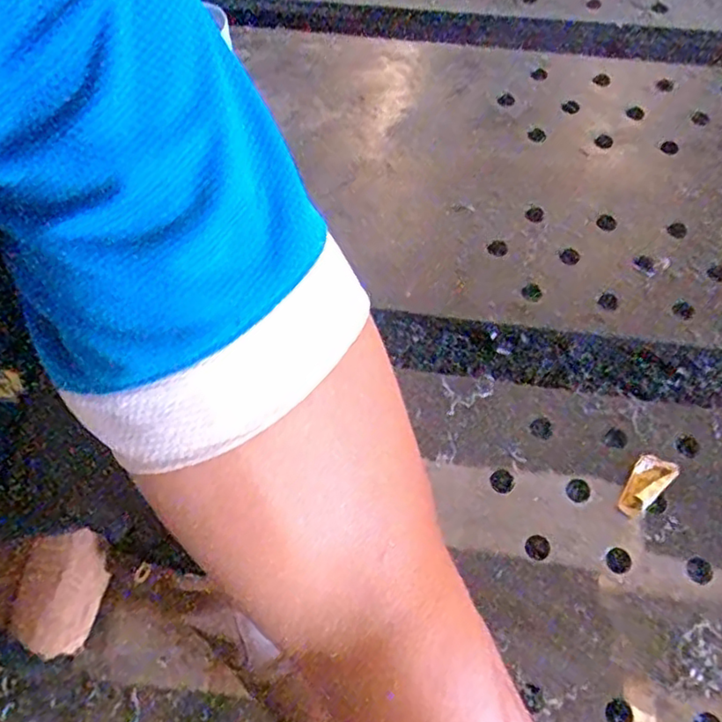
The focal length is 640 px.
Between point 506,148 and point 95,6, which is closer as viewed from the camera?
point 95,6

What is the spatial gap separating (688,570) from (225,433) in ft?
2.042

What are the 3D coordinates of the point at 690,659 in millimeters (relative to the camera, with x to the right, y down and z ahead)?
(309, 281, 602)

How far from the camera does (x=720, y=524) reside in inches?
26.29

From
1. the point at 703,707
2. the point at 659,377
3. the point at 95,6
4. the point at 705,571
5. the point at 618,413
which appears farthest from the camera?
the point at 659,377

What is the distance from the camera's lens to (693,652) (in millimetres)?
605

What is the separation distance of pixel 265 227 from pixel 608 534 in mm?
587

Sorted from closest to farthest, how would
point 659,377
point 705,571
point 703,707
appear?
1. point 703,707
2. point 705,571
3. point 659,377

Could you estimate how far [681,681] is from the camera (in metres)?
0.596

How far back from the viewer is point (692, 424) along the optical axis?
2.322 ft

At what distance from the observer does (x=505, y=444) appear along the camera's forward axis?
2.330 ft

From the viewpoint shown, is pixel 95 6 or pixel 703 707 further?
pixel 703 707

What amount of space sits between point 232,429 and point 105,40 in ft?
0.341

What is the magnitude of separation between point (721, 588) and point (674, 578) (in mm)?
47

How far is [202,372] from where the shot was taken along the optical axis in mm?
178

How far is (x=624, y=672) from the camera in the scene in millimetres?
609

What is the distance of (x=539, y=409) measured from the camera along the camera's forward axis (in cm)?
71.4

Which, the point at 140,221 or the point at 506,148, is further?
the point at 506,148

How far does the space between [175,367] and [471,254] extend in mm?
670

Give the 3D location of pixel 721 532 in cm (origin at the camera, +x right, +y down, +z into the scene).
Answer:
(37.3, 17.7, 66.4)

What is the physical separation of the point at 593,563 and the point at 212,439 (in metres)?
0.573

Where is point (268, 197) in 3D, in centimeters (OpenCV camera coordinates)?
(-2.8, -4.9, 19.3)

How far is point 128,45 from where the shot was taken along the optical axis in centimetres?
15.8
